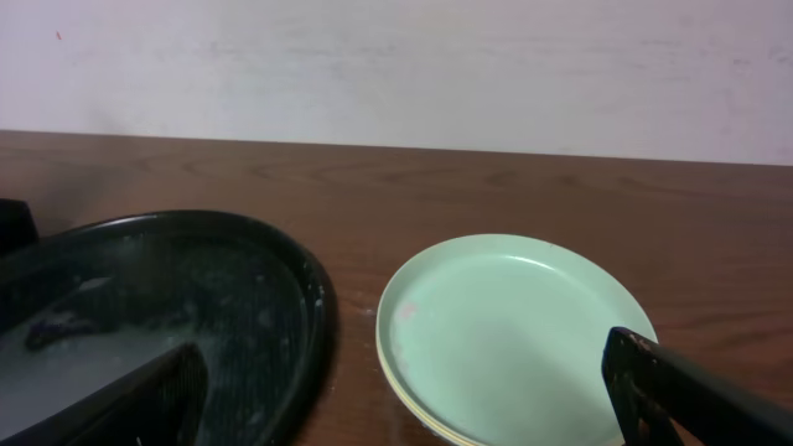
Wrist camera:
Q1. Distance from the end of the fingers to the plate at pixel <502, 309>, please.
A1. around 23.9 cm

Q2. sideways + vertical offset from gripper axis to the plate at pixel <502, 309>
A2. right 8.5 cm and down 12.2 cm

